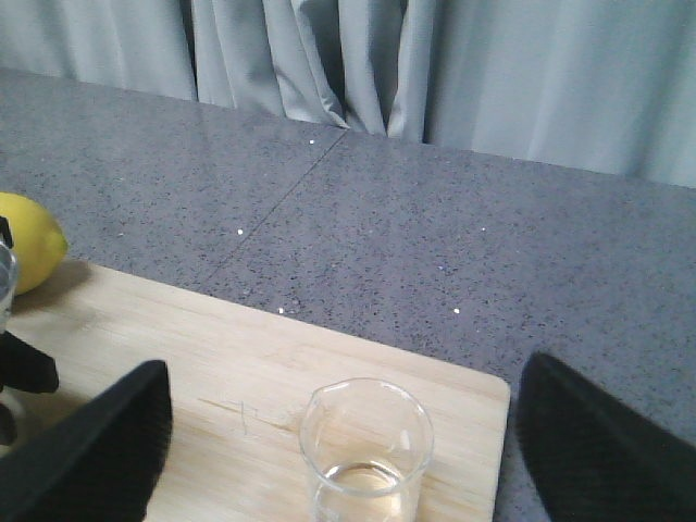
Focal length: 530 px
1. Checking alignment with the lemon at 28,239: does the arm go left or right? Answer in JSON.
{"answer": "left"}
2. Give me the range from the camera to the lemon at 28,239. I need it in mm. Answer in JSON.
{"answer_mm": 311}
